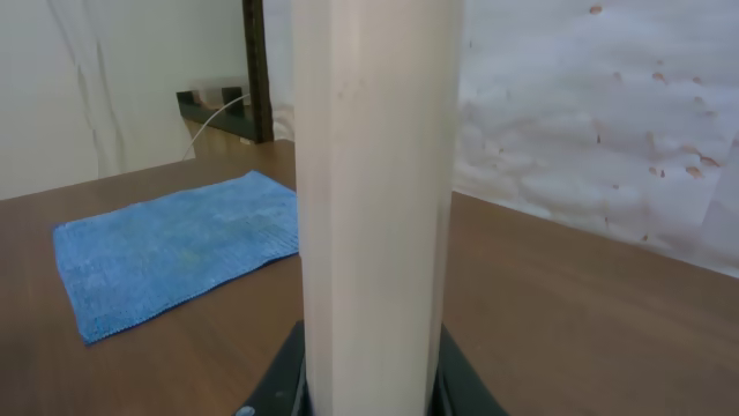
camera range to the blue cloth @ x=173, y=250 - 45 cm
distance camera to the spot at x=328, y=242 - 7 cm
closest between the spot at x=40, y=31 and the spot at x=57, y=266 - the spot at x=57, y=266
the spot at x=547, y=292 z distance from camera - 36 cm
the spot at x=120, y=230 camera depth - 50 cm
